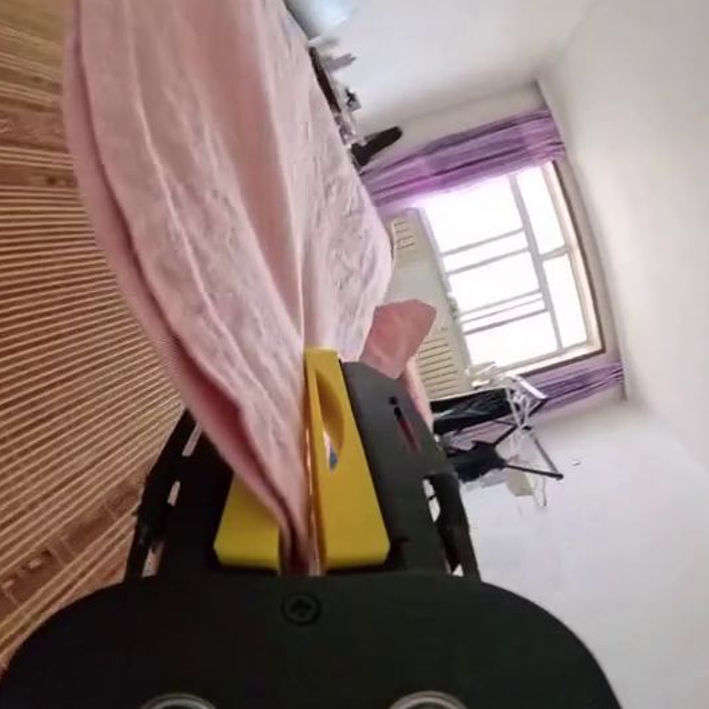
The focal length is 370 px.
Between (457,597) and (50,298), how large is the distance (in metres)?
0.536

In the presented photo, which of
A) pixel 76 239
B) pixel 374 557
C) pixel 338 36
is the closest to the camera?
pixel 374 557

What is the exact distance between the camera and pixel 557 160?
4047 mm

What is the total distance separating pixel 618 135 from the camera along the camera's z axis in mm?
2804

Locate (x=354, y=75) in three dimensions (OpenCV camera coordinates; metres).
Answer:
(0.064, -2.387, 2.694)

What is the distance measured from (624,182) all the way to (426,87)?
2291 mm

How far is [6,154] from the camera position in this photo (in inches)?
12.29

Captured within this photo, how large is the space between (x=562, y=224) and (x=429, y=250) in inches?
72.13

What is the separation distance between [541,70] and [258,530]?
17.509ft

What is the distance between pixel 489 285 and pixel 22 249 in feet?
16.317

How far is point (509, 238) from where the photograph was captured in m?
4.549

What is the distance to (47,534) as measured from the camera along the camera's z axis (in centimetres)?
31.0

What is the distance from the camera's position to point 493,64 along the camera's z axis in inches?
123.23

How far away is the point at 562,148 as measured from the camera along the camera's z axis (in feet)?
12.999

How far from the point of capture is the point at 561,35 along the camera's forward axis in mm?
2656

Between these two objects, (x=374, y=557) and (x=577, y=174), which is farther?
(x=577, y=174)

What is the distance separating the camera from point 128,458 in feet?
1.506

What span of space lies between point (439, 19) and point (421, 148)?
2.084 meters

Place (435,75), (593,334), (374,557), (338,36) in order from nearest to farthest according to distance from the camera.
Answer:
(374,557) < (338,36) < (435,75) < (593,334)

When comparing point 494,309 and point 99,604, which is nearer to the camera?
point 99,604

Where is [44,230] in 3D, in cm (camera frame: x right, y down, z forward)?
(-41.7, -15.9, 37.8)

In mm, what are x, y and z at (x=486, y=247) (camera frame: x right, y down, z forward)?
(1742, -1339, 4623)

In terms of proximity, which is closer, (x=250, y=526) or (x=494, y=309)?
(x=250, y=526)
